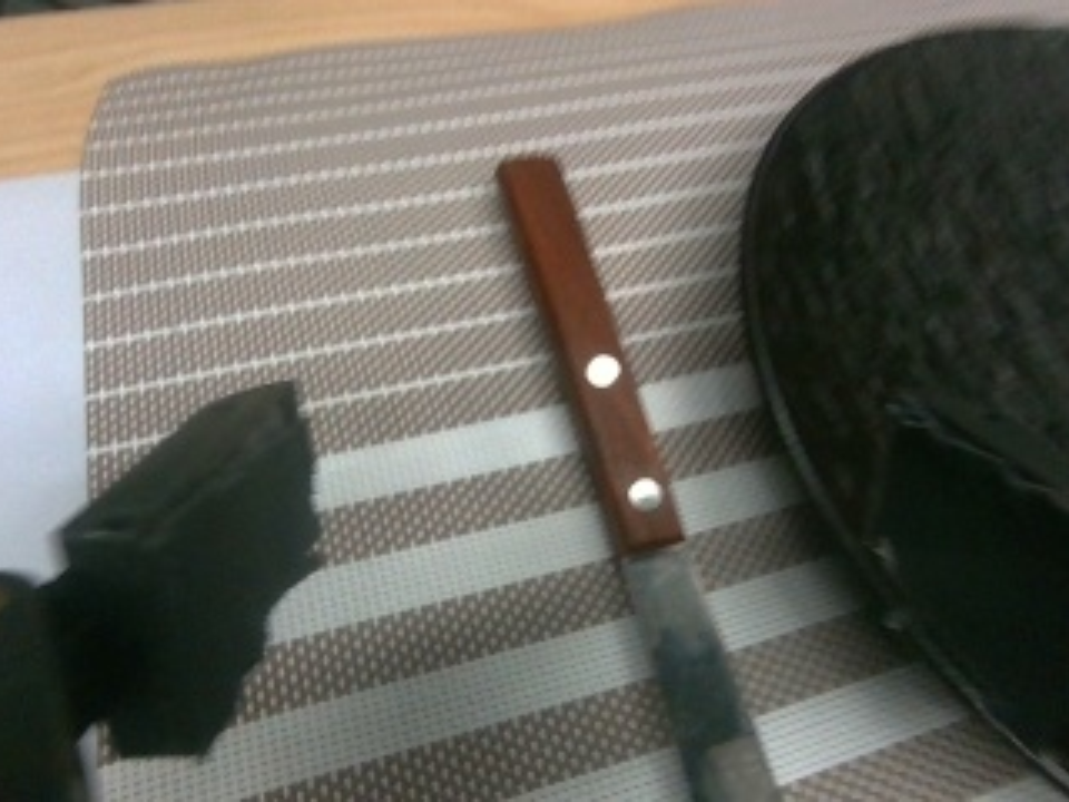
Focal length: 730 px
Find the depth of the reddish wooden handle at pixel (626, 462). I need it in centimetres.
It's 13.7 centimetres away.
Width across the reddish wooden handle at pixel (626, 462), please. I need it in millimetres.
Around 13 millimetres, I'd say.
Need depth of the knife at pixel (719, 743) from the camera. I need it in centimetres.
12.0 centimetres from the camera.
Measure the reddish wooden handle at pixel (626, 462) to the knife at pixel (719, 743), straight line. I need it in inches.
Around 2.0 inches.
